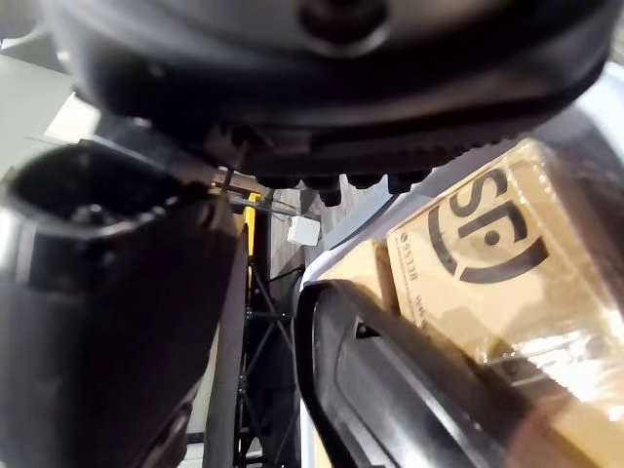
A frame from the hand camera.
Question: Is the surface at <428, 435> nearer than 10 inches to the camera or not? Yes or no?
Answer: yes

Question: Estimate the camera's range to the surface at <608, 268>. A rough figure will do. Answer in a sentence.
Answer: The distance from the camera to the surface at <608, 268> is 5 inches.

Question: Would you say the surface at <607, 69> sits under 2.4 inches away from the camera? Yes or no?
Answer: no

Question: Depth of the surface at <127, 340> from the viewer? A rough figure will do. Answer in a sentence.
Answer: From the viewpoint of this photo, the surface at <127, 340> is 2 inches away.

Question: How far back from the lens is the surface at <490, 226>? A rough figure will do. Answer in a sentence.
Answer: The surface at <490, 226> is at a depth of 6 inches.

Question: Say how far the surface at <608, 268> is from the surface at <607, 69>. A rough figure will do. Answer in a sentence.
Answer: distance from the surface at <608, 268> to the surface at <607, 69> is roughly 4 inches

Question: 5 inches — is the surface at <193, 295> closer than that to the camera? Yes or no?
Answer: yes

